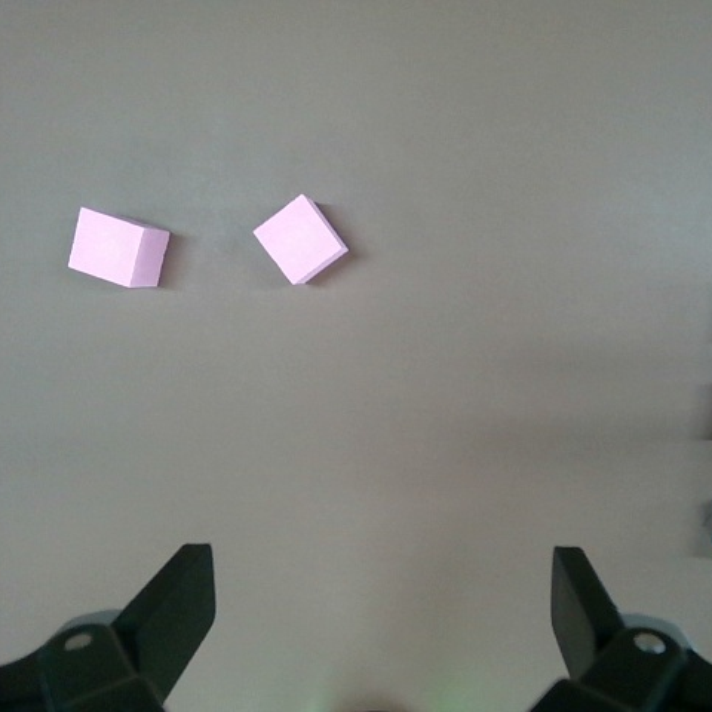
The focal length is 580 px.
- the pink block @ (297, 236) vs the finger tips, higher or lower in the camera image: higher
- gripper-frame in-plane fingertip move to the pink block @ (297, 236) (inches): 4.2 left and 5.8 up
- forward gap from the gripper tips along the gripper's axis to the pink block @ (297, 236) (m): 0.396
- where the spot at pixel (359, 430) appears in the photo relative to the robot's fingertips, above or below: above
